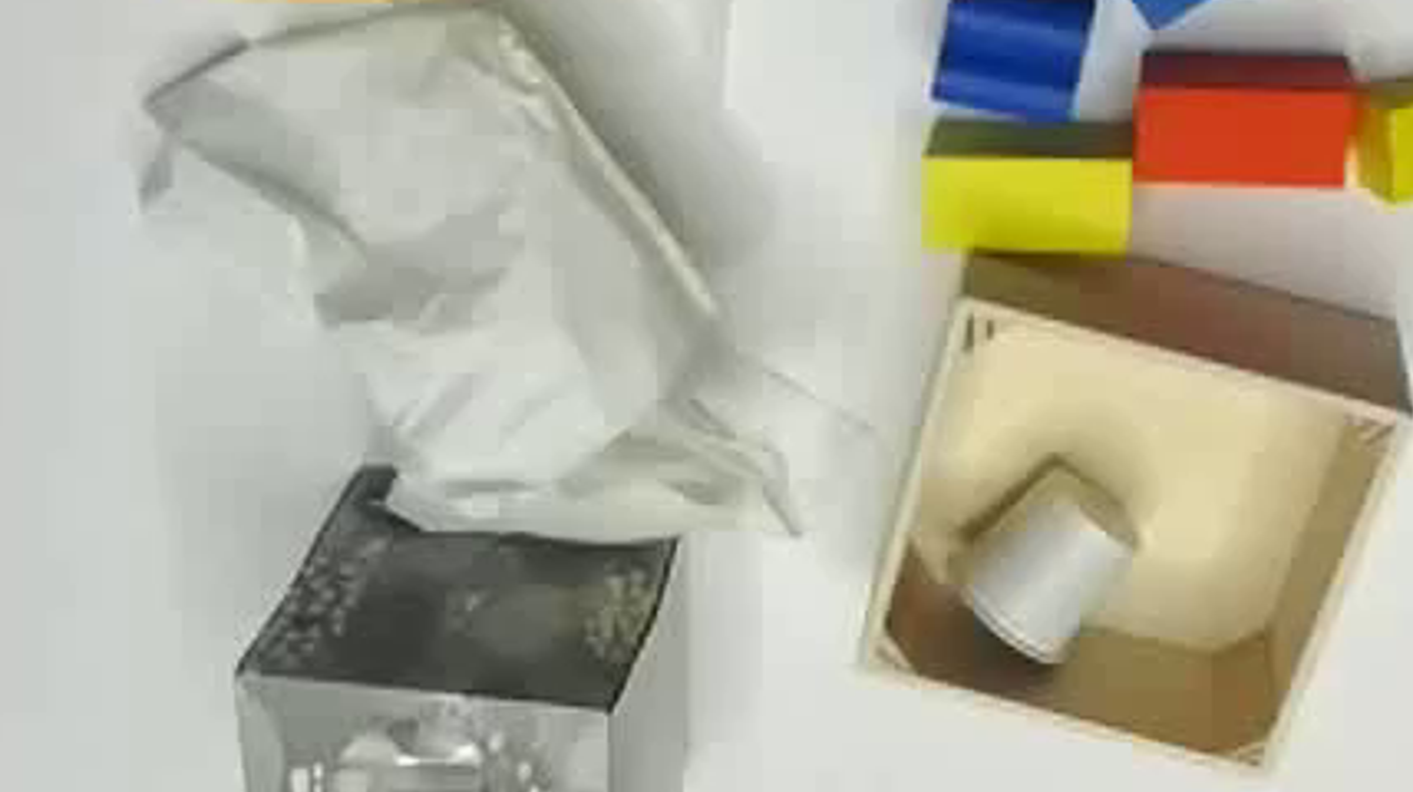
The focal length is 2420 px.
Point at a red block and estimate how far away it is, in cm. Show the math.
Pixel: (1252, 120)
Edge pixels: (1138, 117), (1359, 125)
Span in the image = √((1359 - 1138)² + (125 - 117)²) = 221 px
Physical span ≈ 6.0 cm
Distance = focal length × physical span / span in the image = 2420 × 6.0 / 221 = 65.7 cm
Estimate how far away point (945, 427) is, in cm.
76.7
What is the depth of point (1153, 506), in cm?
76.8
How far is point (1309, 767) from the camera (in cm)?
81.1
